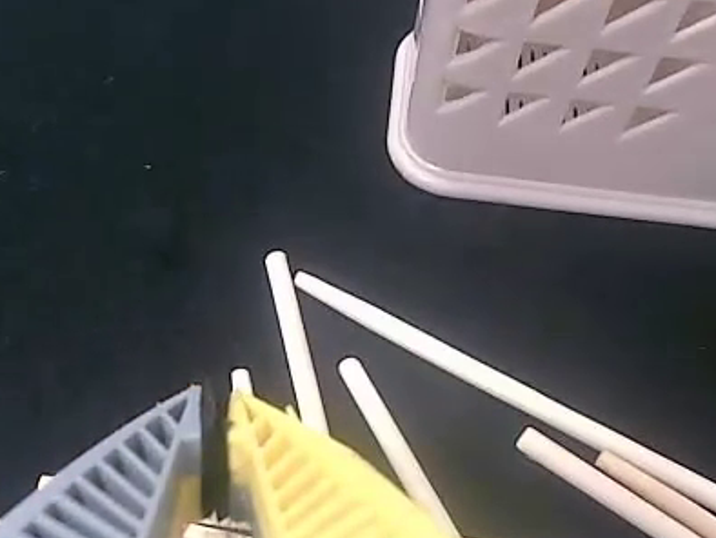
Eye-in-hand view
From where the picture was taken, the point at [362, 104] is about 0.260 meters away.
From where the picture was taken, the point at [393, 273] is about 0.224 meters away.
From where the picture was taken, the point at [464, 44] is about 0.203 meters away.
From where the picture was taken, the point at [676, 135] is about 0.218 meters away.
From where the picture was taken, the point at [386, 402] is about 0.202 meters away.
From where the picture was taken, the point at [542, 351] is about 0.215 meters away.
